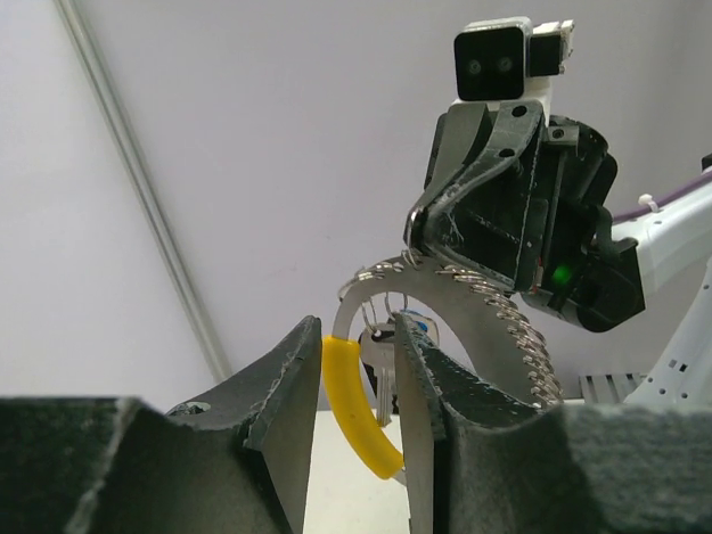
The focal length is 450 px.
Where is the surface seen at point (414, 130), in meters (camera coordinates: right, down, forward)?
(0.088, -0.206, 0.675)

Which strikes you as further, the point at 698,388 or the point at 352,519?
the point at 352,519

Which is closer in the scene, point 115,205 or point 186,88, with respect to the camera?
point 186,88

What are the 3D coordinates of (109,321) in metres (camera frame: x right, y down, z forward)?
(-0.433, 0.096, 0.783)

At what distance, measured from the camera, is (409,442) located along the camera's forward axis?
9.3 centimetres

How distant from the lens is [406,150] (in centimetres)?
68.9

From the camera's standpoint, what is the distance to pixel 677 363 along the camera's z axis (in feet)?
1.38

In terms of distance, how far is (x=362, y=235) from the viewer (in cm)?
76.7

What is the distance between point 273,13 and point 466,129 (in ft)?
1.86

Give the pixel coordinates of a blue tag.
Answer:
(422,326)

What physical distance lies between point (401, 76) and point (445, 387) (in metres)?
0.64

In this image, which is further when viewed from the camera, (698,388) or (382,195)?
(382,195)

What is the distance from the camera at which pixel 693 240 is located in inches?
14.00

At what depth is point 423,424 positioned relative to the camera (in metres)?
0.08

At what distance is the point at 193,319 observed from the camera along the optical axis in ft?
3.13

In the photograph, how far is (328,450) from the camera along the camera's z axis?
0.75 m

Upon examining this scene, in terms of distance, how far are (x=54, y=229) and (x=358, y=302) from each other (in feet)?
2.42

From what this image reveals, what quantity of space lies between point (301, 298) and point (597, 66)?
601 millimetres
